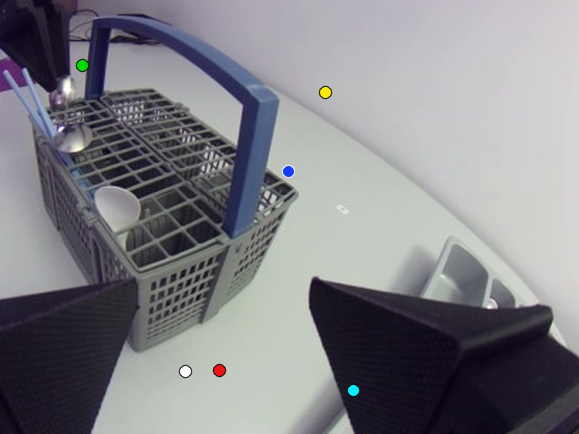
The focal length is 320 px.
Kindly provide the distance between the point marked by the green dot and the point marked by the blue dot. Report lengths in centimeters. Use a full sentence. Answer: The segment joining the point marked by the green dot and the point marked by the blue dot has a length of 58.2 cm.
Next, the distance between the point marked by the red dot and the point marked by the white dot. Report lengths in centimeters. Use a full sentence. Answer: The actual distance between the point marked by the red dot and the point marked by the white dot is close to 2.9 cm.
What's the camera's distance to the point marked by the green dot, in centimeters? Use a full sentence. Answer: By my estimate, the point marked by the green dot is 60.8 cm from the camera.
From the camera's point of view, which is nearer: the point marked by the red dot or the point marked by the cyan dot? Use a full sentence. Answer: Of the two, the point marked by the red dot and the point marked by the cyan dot, the one nearest the camera is the point marked by the cyan dot.
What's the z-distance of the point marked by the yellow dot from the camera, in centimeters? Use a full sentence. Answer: From the lens, the point marked by the yellow dot is about 74.2 cm away.
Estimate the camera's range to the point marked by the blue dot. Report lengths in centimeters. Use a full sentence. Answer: The camera is separated from the point marked by the blue dot by 51.5 cm.
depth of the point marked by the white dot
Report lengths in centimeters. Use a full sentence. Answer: Relative to the camera, the point marked by the white dot sits at a depth of 23.2 cm.
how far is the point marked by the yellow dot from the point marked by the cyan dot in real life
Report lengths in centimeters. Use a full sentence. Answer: The point marked by the yellow dot lies at a distance from the point marked by the cyan dot of about 74.9 cm.
